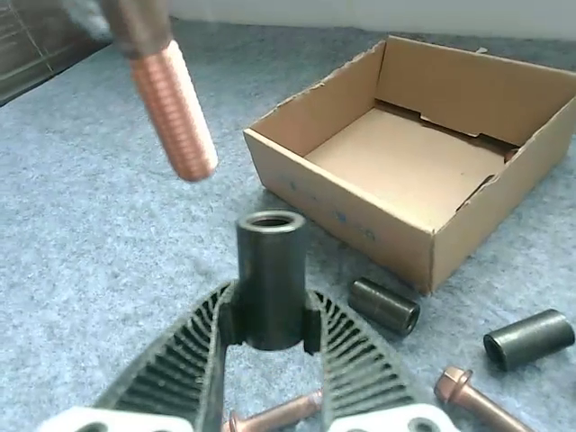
Question: Width of the black sleeve at pixel 270,270 greater than 0.007 metres? Write 1 for yes and 0 for no.
Answer: 1

Question: How much does the black sleeve at pixel 270,270 measure along its longest side?
Answer: It measures roughly 0.040 metres.

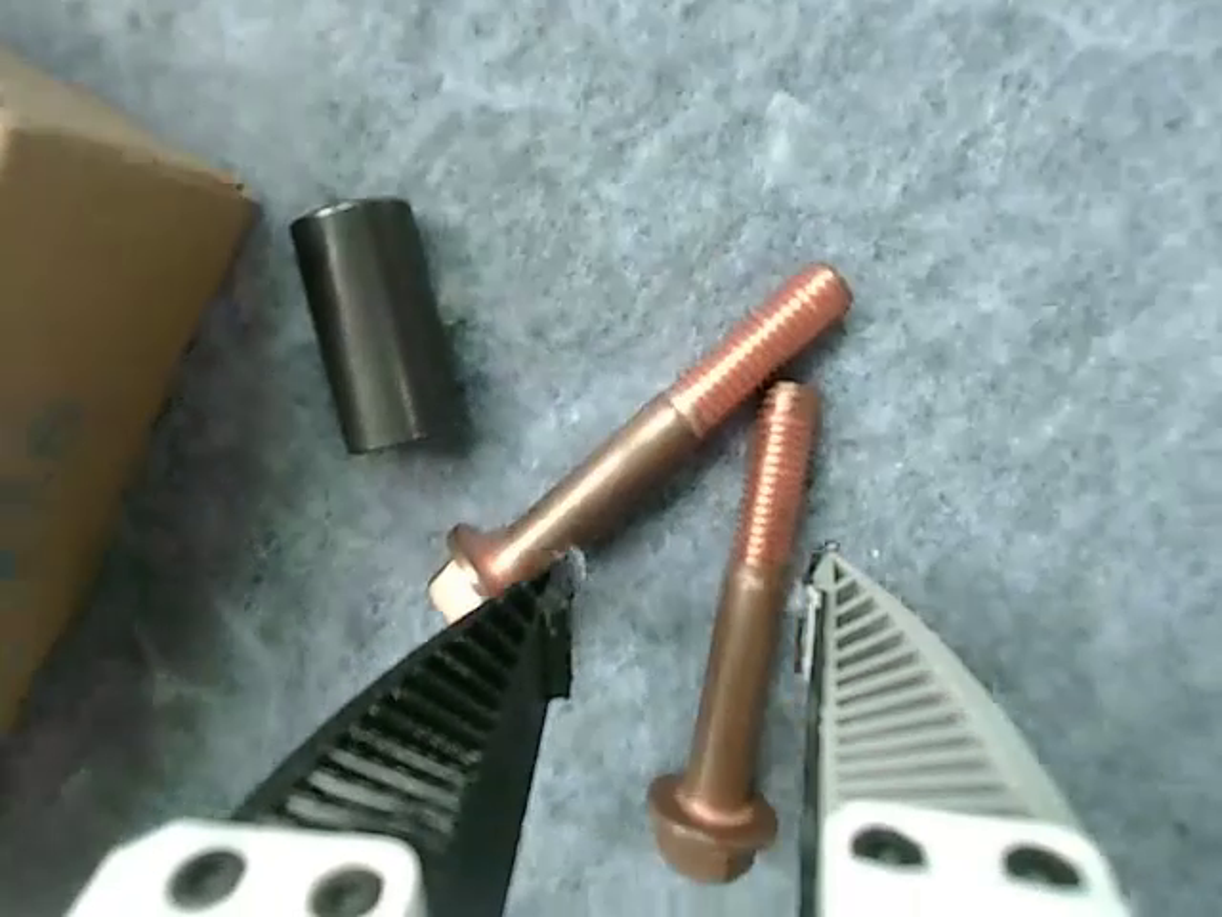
Question: Width of the short black cylindrical metal sleeve at pixel 373,327 greater than 0.038 metres? Write 1 for yes and 0 for no.
Answer: 0

Question: How much does the short black cylindrical metal sleeve at pixel 373,327 measure along its longest side?
Answer: It measures roughly 0.035 metres.

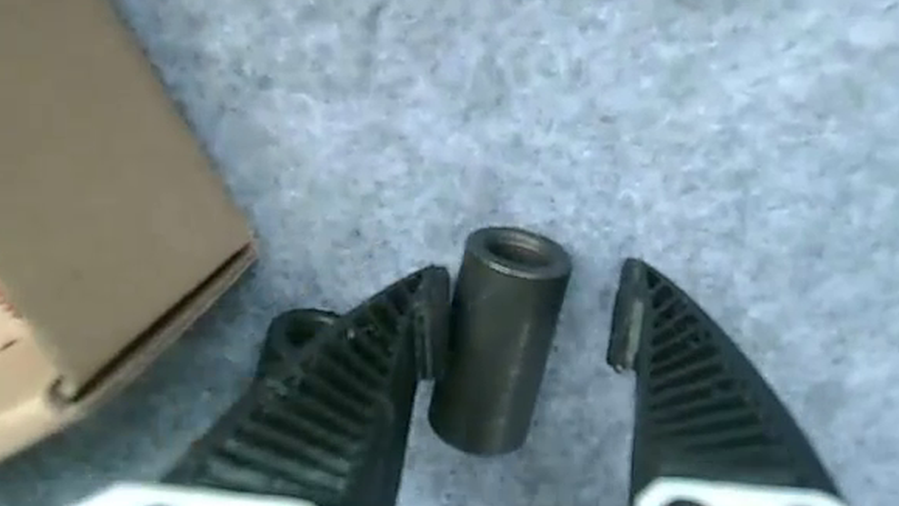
Question: How much does the loose black sleeve at pixel 500,339 measure along its longest side?
Answer: It measures roughly 0.037 metres.

